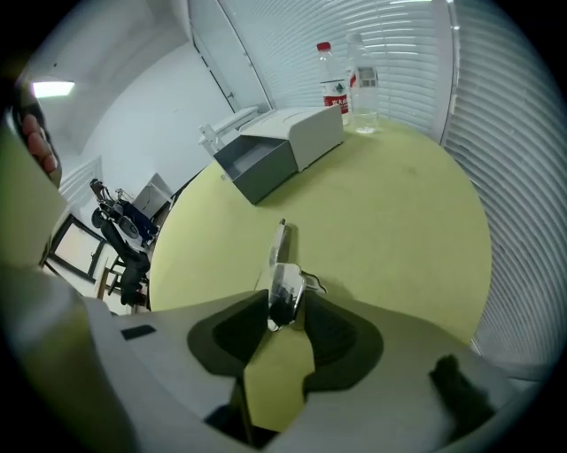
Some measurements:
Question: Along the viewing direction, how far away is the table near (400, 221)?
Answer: 0.139 m

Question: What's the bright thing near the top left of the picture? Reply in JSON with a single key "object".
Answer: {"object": "ceiling light"}

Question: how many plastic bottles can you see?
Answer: two

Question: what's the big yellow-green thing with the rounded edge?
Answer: a table

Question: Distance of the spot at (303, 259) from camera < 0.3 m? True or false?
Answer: True

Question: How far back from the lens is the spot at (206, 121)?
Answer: 2.090 m

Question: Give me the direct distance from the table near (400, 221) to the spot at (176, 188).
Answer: 3.885 m

